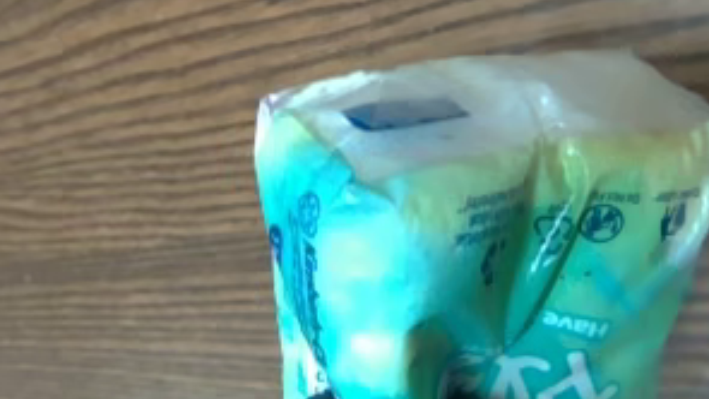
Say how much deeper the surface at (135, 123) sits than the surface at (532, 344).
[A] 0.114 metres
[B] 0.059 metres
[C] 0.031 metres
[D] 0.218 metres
A
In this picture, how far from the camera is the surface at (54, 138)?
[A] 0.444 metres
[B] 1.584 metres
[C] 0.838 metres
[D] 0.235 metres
D
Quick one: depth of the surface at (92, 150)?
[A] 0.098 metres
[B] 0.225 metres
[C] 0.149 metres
B
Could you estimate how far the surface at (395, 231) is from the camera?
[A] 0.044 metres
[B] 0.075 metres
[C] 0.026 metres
B
